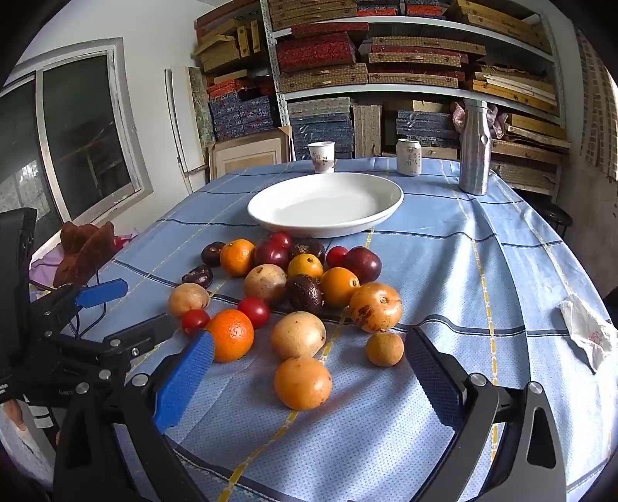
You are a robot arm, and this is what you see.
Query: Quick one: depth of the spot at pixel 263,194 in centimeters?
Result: 42.7 centimeters.
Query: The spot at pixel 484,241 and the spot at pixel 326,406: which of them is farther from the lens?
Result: The spot at pixel 484,241.
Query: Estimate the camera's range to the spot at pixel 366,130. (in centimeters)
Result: 125.6 centimeters.
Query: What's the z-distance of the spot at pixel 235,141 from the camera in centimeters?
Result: 143.8 centimeters.
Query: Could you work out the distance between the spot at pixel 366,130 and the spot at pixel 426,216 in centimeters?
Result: 117.4 centimeters.
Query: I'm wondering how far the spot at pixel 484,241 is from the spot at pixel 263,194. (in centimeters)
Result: 38.2 centimeters.
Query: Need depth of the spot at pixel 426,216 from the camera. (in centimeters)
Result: 35.0 centimeters.
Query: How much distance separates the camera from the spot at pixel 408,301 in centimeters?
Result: 21.8 centimeters.
